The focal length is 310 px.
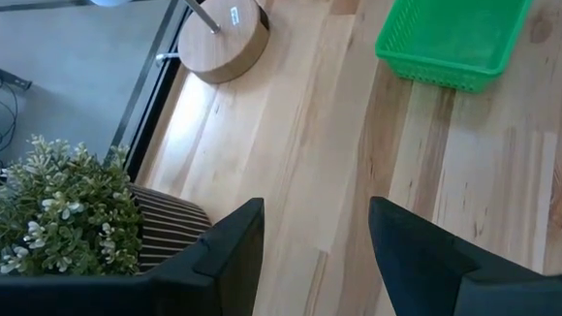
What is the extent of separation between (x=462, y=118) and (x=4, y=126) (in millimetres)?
3297

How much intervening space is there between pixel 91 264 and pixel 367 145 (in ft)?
0.92

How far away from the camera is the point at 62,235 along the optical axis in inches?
9.03

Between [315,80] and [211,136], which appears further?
[211,136]

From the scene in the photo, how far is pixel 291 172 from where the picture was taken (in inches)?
14.90

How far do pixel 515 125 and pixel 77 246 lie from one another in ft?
1.28

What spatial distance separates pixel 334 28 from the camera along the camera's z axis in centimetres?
41.5

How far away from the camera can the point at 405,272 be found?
0.08m

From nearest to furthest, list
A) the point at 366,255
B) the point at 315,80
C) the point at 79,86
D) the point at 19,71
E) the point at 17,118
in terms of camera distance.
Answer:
the point at 366,255
the point at 315,80
the point at 79,86
the point at 17,118
the point at 19,71

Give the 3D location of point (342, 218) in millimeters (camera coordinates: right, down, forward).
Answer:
(66, 65, 335)

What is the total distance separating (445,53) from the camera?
33.9 cm

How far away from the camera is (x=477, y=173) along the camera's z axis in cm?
29.3

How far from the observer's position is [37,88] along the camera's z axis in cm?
264.7

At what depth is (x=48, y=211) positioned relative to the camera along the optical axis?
0.23m

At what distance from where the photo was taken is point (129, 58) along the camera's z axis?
7.391 feet

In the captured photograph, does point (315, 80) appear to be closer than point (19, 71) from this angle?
Yes

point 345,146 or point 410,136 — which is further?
point 345,146

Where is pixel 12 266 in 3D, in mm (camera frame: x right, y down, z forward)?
(-180, 73, 215)

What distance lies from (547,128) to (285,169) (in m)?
0.27

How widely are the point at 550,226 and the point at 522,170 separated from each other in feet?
0.17

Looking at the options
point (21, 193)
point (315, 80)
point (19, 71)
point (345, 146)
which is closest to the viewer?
point (21, 193)

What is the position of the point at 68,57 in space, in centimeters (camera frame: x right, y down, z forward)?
(-173.7, -82.1, 260.5)

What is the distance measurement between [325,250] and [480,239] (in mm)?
147
